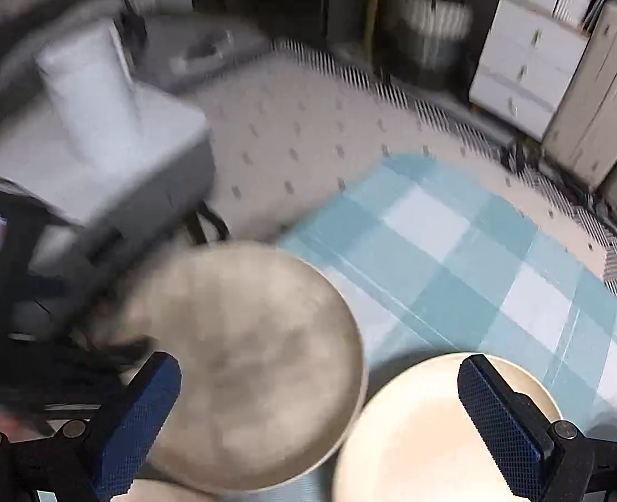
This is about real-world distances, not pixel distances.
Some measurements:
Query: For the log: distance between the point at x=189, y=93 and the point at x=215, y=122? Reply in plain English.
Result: Best guess: 28.1 centimeters.
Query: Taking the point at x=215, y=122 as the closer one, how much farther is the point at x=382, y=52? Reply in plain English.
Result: The point at x=382, y=52 is farther by 26.7 centimeters.
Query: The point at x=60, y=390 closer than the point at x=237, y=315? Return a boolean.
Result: true
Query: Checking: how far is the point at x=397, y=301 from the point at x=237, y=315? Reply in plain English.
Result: That's roughly 13.4 centimeters.
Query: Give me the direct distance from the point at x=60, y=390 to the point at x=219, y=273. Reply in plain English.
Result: Best guess: 15.9 centimeters.
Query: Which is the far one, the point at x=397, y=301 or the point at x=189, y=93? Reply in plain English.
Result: Probably the point at x=189, y=93.
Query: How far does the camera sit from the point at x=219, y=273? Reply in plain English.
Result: I'd estimate 27.1 centimeters.
